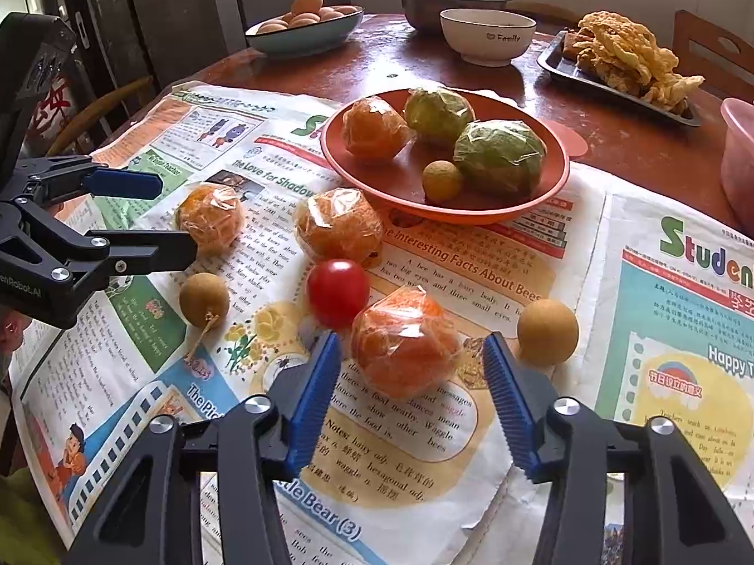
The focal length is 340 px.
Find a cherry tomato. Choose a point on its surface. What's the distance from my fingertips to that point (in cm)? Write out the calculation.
Where the fingertips would meet: at (414, 350), depth ≈ 12.9 cm
Cherry tomato: at (336, 283), depth ≈ 13.5 cm
Forward = object depth − fingertip depth = 13.5 − 12.9 = 0.6 cm
Right of the fingertips ≈ -3.1 cm
Down from the fingertips ≈ -2.5 cm
Distance = √(forward² + right² + down²) = √(0.6² + (-3.1)² + (-2.5)²) = 4.0 cm
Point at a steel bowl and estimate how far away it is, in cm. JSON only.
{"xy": [422, 3], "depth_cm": 38.0}
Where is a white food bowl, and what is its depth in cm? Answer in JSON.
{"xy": [488, 38], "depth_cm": 30.1}
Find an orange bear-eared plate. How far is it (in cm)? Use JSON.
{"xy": [395, 181], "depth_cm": 20.2}
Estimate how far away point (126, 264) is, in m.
0.098
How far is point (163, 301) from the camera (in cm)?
15.7
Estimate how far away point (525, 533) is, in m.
0.088
